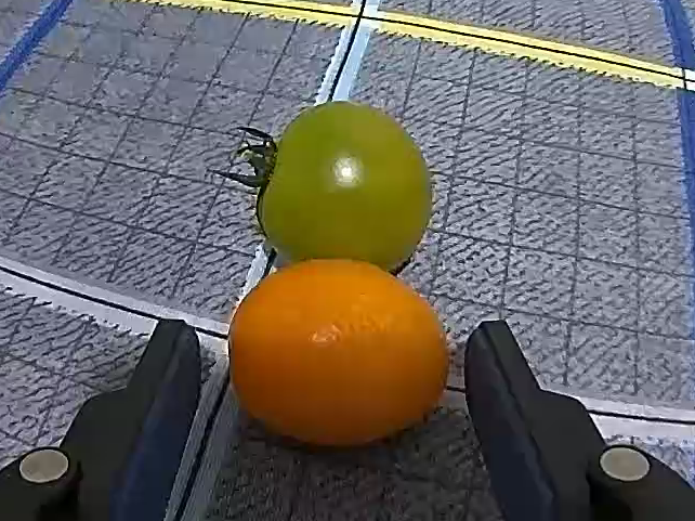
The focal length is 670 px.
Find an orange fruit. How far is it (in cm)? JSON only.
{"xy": [337, 351], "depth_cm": 10.4}
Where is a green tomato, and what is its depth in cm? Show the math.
Location: (343, 180)
Endpoints: (262, 175), (431, 192)
Span in pixels = √((431 - 262)² + (192 - 175)²) = 170 px
Actual span ≈ 3.4 cm
Distance from the camera = focal length · actual span / span in pixels = 670 · 3.4 / 170 = 13.4 cm
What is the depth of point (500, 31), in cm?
19.9
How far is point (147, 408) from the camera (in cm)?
8.8
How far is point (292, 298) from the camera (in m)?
0.109
